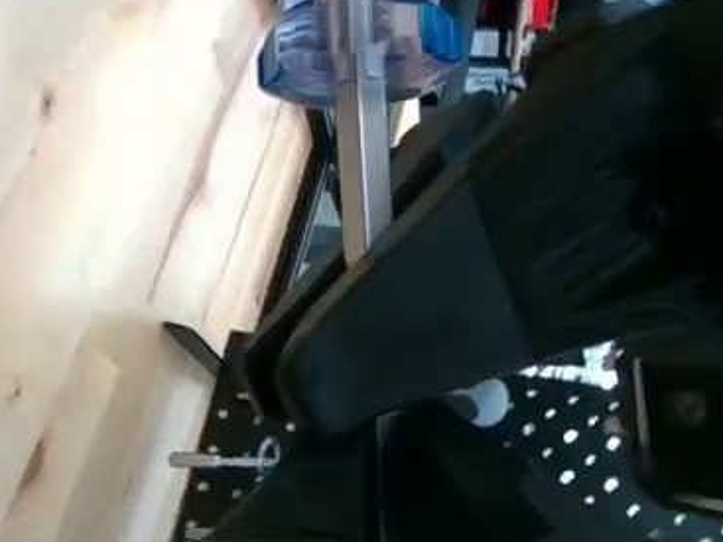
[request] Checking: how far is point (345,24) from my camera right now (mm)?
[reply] about 100mm
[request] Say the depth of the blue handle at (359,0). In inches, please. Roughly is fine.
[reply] about 4in
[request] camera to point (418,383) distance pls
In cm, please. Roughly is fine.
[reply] about 9cm
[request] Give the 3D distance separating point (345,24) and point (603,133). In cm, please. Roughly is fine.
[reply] about 4cm
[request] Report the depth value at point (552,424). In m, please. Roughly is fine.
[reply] about 0.41m
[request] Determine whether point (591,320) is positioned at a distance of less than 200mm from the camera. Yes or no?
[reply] yes
